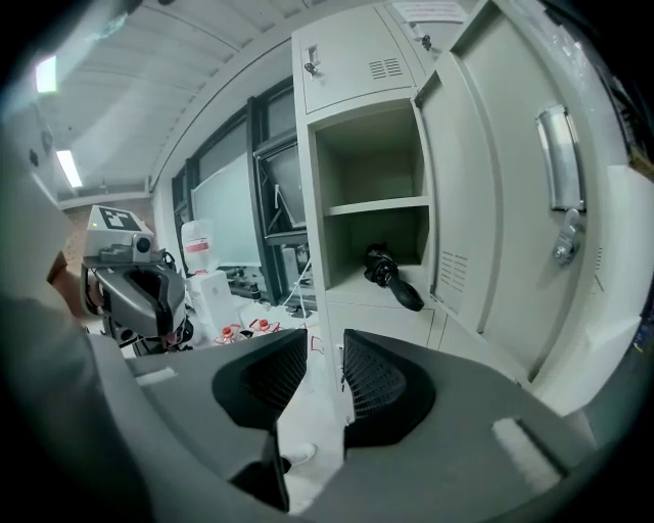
Input: Please tell me whether the black folded umbrella seen at [387, 273] or the surface at [449, 226] is farther from the camera. Reply in plain English.
Output: Farther: the black folded umbrella seen at [387, 273]
Input: Does the surface at [264, 282] sit beyond the 2 meters mark from the camera?
Output: No
Input: How far back from the lens is the open locker seen at [373, 220]? A rough figure will do. Reply in plain English.
Output: Around 0.68 meters.
Input: Estimate the distance from the camera to the surface at [389, 160]. A rough figure will do. Reply in plain English.
Output: Around 0.57 meters.
